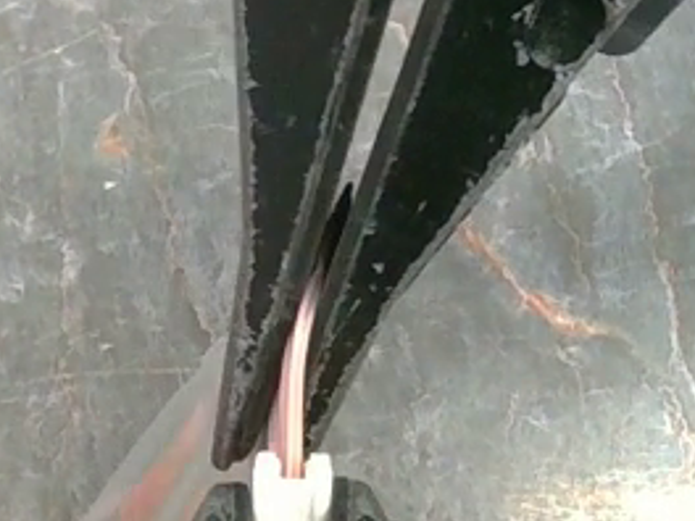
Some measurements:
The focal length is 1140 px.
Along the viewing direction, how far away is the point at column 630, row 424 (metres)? about 0.441 metres
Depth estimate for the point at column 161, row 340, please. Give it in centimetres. about 46.8 centimetres
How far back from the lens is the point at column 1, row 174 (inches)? about 19.7 inches
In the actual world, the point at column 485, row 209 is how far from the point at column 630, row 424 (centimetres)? about 10.6 centimetres
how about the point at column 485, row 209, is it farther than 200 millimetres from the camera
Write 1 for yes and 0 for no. 1
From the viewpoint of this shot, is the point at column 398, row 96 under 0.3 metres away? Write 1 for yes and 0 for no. 1
